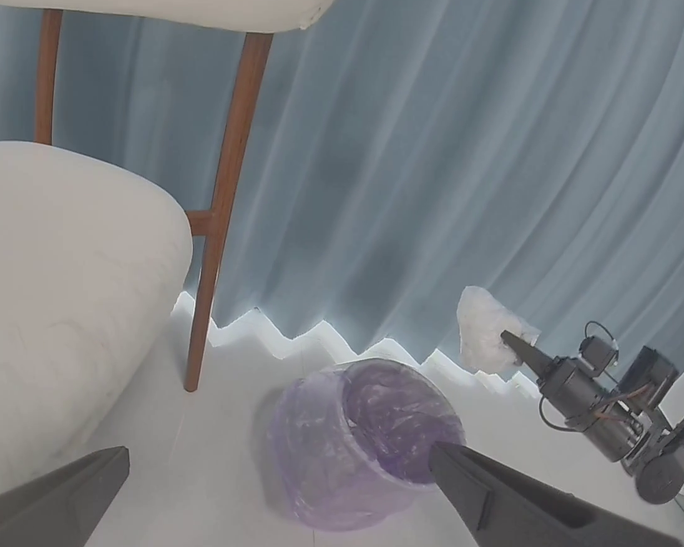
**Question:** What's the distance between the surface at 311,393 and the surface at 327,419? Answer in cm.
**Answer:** 6.3

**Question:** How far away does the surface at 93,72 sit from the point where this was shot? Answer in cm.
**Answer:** 40.9

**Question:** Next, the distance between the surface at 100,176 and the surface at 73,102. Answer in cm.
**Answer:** 32.2

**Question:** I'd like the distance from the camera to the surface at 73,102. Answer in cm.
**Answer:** 41.0

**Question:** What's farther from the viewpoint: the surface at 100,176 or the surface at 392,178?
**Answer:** surface at 392,178

